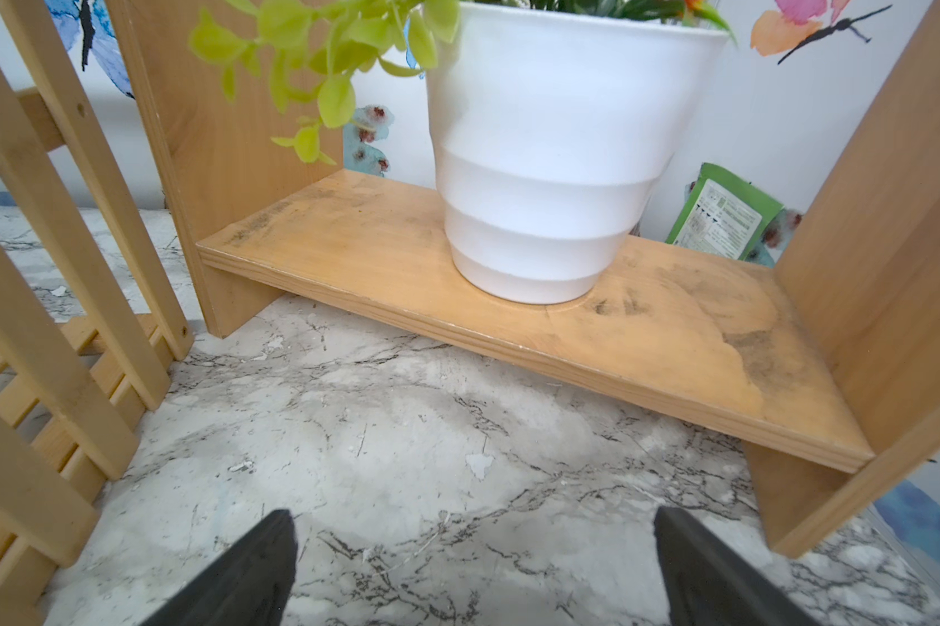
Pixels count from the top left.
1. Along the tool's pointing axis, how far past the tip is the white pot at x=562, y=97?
Roughly 8.5 cm.
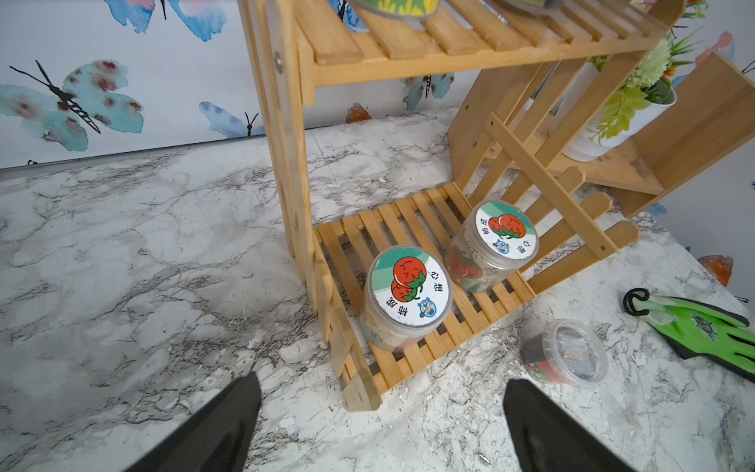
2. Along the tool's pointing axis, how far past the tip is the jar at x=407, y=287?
Roughly 13.9 cm.
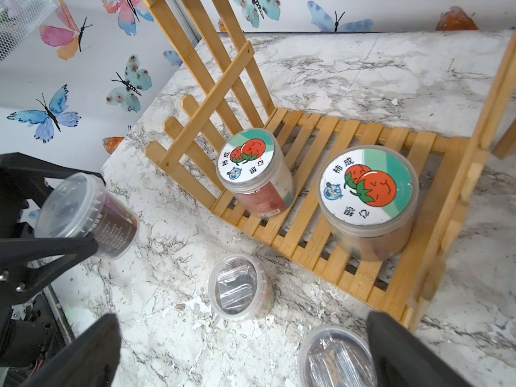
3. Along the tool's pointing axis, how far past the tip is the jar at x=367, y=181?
Roughly 15.1 cm.
